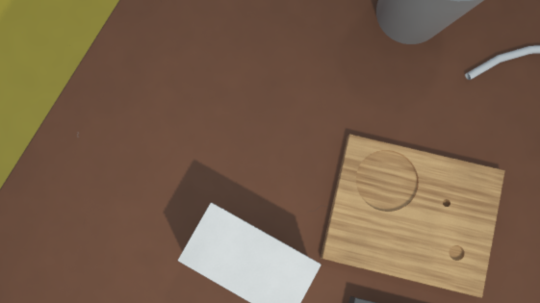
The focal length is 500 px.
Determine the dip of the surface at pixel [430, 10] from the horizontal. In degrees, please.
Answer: 83°.
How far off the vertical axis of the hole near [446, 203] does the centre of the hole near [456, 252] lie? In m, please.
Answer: 0.042 meters.
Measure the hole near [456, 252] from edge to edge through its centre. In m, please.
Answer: 0.013 meters.
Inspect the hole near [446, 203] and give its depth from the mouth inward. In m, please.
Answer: 0.006 meters.
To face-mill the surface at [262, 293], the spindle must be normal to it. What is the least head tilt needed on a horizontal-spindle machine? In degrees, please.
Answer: 90°.
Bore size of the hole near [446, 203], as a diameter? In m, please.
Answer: 0.007 meters.
